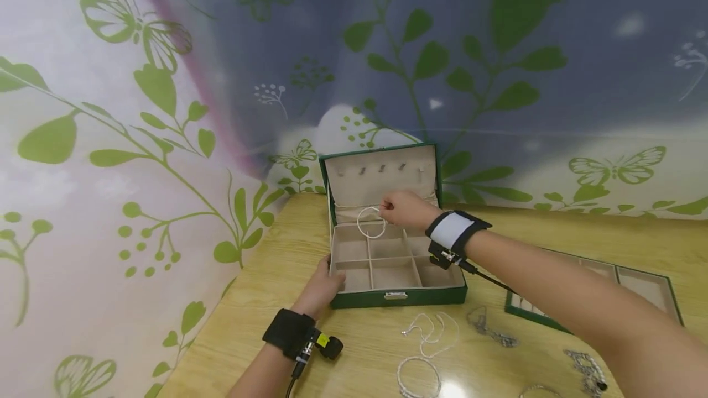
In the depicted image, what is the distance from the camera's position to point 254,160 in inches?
25.22

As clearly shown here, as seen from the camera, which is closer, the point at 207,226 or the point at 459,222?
the point at 459,222

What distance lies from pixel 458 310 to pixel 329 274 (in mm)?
227

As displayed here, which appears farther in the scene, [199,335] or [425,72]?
[199,335]

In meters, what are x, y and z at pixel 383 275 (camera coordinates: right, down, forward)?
(0.056, 0.161, 0.528)

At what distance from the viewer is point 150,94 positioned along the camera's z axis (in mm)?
423

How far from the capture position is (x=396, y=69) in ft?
1.480

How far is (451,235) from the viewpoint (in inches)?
13.82

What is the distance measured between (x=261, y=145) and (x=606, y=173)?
0.642 m

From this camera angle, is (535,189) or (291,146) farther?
(291,146)

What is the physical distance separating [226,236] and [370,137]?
0.354m

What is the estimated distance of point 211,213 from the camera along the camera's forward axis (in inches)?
19.54

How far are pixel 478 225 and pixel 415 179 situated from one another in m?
0.214

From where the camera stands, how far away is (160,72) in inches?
16.88

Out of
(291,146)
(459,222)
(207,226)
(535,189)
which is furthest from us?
(291,146)

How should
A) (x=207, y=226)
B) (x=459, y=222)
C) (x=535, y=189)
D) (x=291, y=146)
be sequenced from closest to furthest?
(x=459, y=222) → (x=207, y=226) → (x=535, y=189) → (x=291, y=146)

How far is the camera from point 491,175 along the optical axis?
0.548 metres

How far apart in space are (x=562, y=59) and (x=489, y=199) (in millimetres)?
304

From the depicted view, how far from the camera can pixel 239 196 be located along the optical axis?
0.567 meters

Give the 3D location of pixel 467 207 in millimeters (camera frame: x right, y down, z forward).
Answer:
(255, 20, 628)

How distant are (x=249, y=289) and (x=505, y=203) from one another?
568 mm

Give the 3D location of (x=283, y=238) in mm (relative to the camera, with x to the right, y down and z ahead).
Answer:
(-170, 105, 670)

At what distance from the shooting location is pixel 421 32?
1.307ft
